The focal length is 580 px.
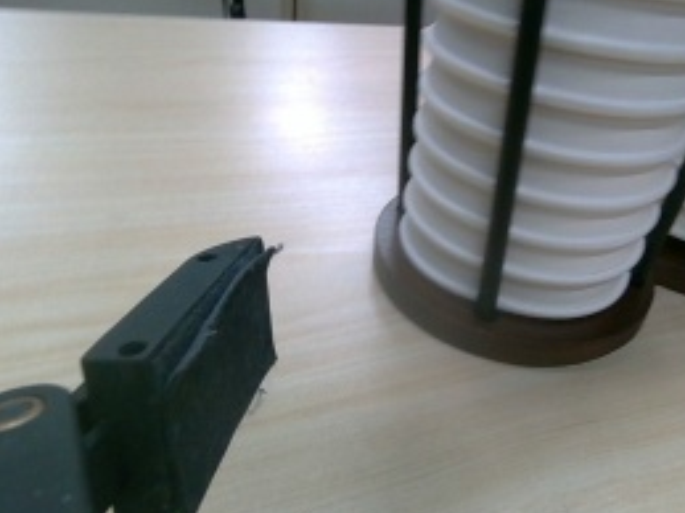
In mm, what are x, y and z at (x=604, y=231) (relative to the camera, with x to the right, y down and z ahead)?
(79, -7, 164)

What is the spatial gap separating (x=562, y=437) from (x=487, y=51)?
0.358 feet

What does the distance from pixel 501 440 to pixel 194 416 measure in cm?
10.6

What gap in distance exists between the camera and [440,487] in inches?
5.70

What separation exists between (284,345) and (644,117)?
123 millimetres

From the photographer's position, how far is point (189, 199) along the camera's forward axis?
0.248m

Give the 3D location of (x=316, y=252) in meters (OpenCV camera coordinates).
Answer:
(-0.009, -0.002, 0.223)

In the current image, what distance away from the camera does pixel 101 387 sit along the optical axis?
0.070 meters

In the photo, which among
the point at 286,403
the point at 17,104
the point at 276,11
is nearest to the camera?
the point at 286,403

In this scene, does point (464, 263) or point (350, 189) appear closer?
point (464, 263)

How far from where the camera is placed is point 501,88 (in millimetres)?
143

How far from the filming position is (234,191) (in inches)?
10.08

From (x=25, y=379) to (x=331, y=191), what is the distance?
0.138m

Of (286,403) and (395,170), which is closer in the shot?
(286,403)

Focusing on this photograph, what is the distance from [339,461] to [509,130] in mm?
95

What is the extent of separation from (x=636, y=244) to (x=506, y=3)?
92mm

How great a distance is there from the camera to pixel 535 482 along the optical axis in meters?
0.146

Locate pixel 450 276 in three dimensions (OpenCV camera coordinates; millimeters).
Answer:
(35, 6, 183)

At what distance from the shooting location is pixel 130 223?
0.757ft

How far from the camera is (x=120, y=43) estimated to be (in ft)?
1.332

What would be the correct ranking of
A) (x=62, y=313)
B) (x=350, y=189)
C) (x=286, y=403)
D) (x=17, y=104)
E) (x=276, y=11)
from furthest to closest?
(x=276, y=11) > (x=17, y=104) > (x=350, y=189) > (x=62, y=313) > (x=286, y=403)

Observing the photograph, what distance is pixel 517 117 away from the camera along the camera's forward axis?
5.51 inches

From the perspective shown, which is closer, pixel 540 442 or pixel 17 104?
pixel 540 442
